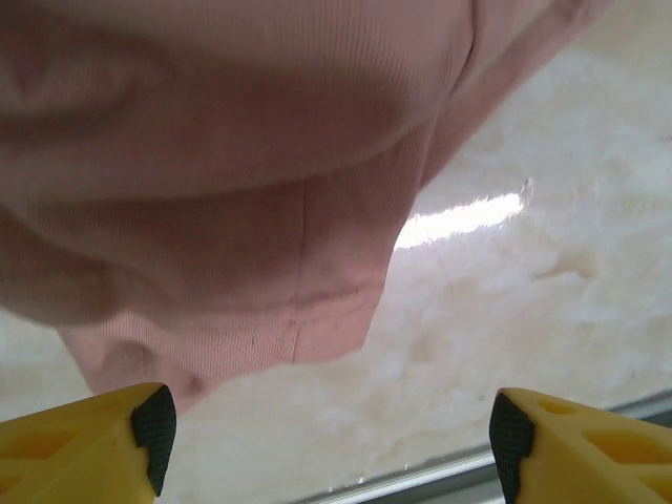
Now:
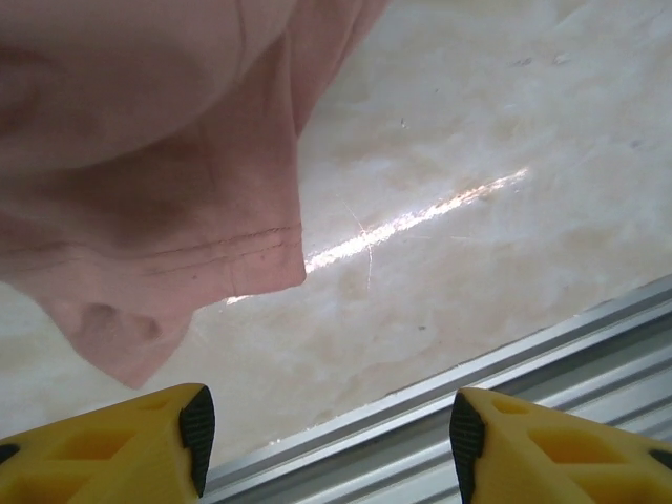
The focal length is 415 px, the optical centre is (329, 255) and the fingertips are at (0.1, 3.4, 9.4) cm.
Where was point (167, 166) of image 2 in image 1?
[262, 213]
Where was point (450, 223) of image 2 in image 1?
[541, 296]
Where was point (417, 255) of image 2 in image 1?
[498, 325]
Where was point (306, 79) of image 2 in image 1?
[452, 126]
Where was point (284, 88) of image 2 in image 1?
[426, 135]
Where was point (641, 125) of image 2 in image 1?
out of view
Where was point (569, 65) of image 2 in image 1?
out of view
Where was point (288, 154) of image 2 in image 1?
[401, 207]
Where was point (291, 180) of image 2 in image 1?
[393, 233]
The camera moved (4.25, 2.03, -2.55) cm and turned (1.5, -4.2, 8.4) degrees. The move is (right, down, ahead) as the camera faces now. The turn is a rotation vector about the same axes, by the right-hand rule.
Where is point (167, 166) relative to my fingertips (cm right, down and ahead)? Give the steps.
Same point in image 1: (262, 213)
Lens distortion: small
Corrected for the turn = (262, 213) rotated by (-1.5, 4.2, -8.4) degrees = (288, 232)
Shift in x = 288 - 167 = 121 px
Pixels from centre = 288 - 329 = -41 px
Depth = (focal length × move right - pixels from centre × move ahead) / shift = (415 × 4.25 - (-41) × (-2.55)) / 121 = (1763.75 - 104.55) / 121 = 1659.2 / 121 = 13.7 cm
Right of the camera = (x - centre x) × depth / focal length = (167 - 329) × 13.7 / 415 = -5.3 cm
Down from the camera = (y - centre y) × depth / focal length = (166 - 255) × 13.7 / 415 = -2.9 cm
Offset = (right, down, depth) - fingertips = (-5.3, -2.9, 13.7) - (0.1, 3.4, 9.4) = (-5.4, -6.3, 4.3) cm
Would the fingertips close on that exact spot? no
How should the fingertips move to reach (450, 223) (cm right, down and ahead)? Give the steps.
Same point in image 1: (541, 296)
Lens distortion: small
Corrected for the turn = (541, 296) rotated by (-1.5, 4.2, -8.4) degrees = (586, 274)
Shift in x = 586 - 450 = 136 px
Pixels from centre = 586 - 329 = 257 px
Depth = (focal length × move right - pixels from centre × move ahead) / shift = (415 × 4.25 - 257 × (-2.55)) / 136 = (1763.75 - (-655.35)) / 136 = 2419.1 / 136 = 17.8 cm
Right of the camera = (x - centre x) × depth / focal length = (450 - 329) × 17.8 / 415 = 5.2 cm
Down from the camera = (y - centre y) × depth / focal length = (223 - 255) × 17.8 / 415 = -1.4 cm
Offset = (right, down, depth) - fingertips = (5.2, -1.4, 17.8) - (0.1, 3.4, 9.4) = (5.1, -4.8, 8.4) cm
Would the fingertips close on that exact spot? no
